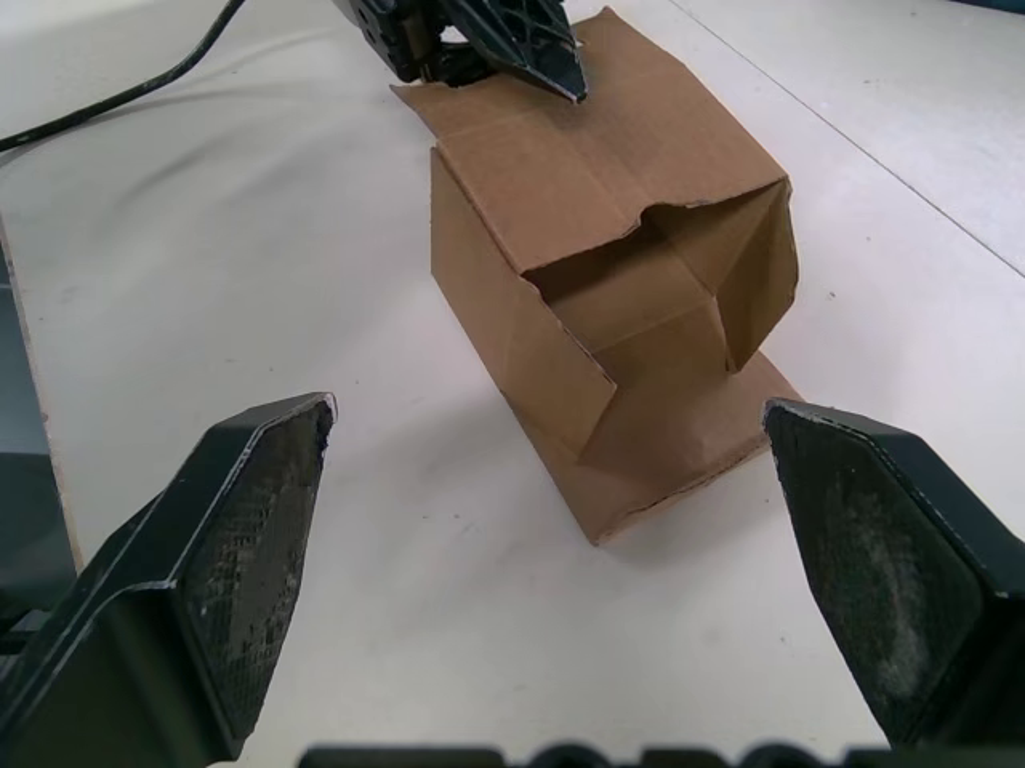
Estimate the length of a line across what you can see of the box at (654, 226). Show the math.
True size ≈ 11.6 cm
Edge pixels: (468, 333), (771, 160)
Size in pixels = √((771 - 468)² + (333 - 160)²) = 349 px
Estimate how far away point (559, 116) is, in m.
0.207
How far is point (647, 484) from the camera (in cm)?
21.0
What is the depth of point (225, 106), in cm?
29.9
